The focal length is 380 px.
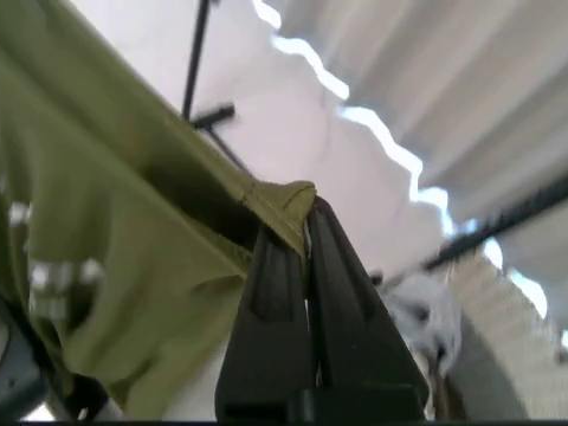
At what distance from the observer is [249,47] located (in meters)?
1.498

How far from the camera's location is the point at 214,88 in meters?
1.335

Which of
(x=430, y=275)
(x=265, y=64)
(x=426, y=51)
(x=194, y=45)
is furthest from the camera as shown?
(x=265, y=64)

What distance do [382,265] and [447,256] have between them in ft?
1.773

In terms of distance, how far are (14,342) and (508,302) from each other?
0.796m

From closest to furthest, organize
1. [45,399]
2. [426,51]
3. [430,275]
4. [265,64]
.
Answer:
[45,399]
[430,275]
[426,51]
[265,64]

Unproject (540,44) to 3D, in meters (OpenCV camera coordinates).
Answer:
(0.671, -0.443, 1.033)

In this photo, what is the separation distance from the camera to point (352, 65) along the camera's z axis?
147.4cm

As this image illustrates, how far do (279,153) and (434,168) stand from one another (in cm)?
55.1

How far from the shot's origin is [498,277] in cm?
75.2

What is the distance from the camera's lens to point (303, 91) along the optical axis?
1480mm

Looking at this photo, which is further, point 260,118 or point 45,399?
point 260,118

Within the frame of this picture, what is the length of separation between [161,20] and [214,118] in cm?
50.1

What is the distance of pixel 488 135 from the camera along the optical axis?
3.905 feet

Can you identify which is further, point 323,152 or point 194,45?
point 323,152

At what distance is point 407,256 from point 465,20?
725mm

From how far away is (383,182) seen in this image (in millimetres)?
1391

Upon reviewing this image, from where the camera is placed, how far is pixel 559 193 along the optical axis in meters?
0.515

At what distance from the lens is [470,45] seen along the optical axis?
1.147 meters

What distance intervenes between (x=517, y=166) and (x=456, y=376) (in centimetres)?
66.3

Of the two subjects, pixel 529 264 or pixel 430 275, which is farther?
pixel 529 264

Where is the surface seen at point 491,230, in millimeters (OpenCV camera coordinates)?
(321, 27, 609)

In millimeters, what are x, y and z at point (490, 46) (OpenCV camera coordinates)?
(584, -472, 1111)
